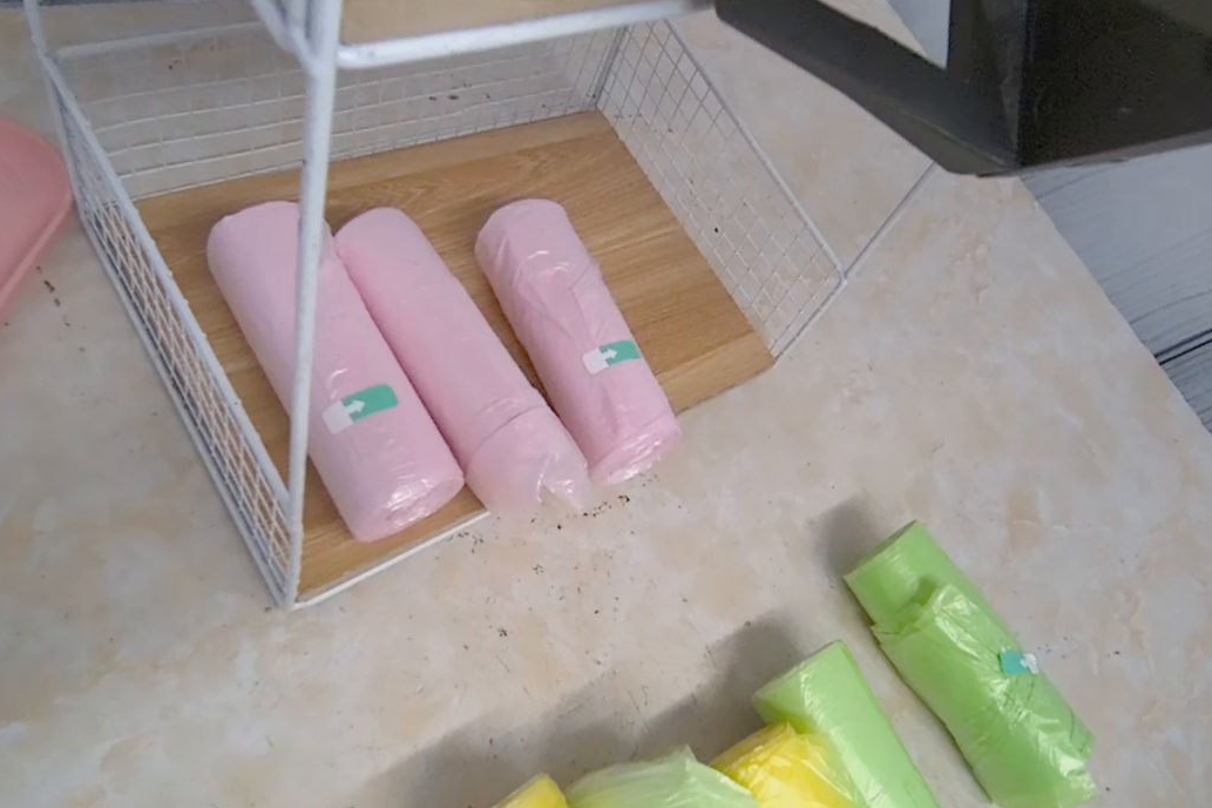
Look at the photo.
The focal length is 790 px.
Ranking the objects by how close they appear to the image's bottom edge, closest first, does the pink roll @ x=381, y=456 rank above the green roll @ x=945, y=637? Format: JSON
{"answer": "no"}
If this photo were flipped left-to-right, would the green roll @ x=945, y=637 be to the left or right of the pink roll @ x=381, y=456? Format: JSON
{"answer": "left"}
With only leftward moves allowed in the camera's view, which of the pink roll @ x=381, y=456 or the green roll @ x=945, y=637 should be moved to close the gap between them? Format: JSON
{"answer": "the green roll"}
